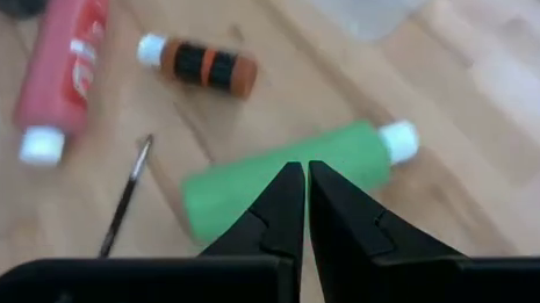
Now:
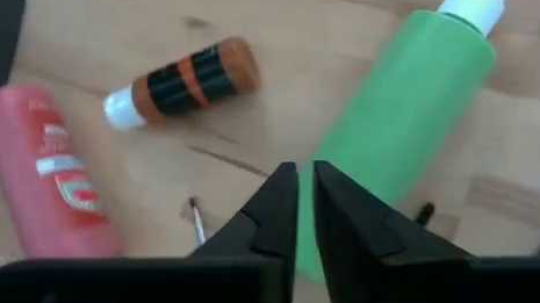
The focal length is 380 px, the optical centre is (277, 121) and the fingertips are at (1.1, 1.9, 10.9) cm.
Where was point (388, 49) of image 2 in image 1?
[334, 130]
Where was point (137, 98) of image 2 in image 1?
[165, 50]
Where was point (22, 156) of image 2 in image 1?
[66, 29]
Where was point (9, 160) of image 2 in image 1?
[56, 26]
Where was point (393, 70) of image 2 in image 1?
[328, 144]
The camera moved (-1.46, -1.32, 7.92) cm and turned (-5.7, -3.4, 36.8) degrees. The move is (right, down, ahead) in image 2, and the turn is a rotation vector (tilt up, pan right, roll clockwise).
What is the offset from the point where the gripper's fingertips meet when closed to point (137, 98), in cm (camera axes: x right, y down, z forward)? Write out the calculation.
Same point in image 1: (165, 50)
Lens distortion: small, but the parallax is too slight for a reliable depth
Estimated depth ≈ 24.9 cm
Right of the camera = (x - centre x) · depth / focal length = (137 - 277) · 24.9 / 380 = -9.2 cm
Down from the camera = (y - centre y) · depth / focal length = (98 - 121) · 24.9 / 380 = -1.5 cm
Offset = (right, down, depth) - fingertips = (-9.2, -1.5, 24.9) - (1.1, 1.9, 10.9) = (-10.3, -3.4, 14.0) cm
Between the fingers? no
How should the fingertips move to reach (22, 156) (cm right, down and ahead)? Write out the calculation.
Same point in image 1: (66, 29)
Lens distortion: small
Corrected for the turn = (66, 29) rotated by (5.7, 3.4, -36.8) degrees = (67, 131)
Shift in x = 67 - 22 = 45 px
Pixels from centre = 67 - 277 = -210 px
Depth = (focal length · move right - pixels from centre · move ahead) / shift = (380 · (-1.46) - (-210) · 7.92) / 45 = (-554.8 - (-1663.2)) / 45 = 1108.4 / 45 = 24.6 cm
Right of the camera ≈ -16.7 cm
Down from the camera ≈ 2.2 cm
Offset = (right, down, depth) - fingertips = (-16.7, 2.2, 24.6) - (1.1, 1.9, 10.9) = (-17.8, 0.3, 13.7) cm
Between the fingers? no
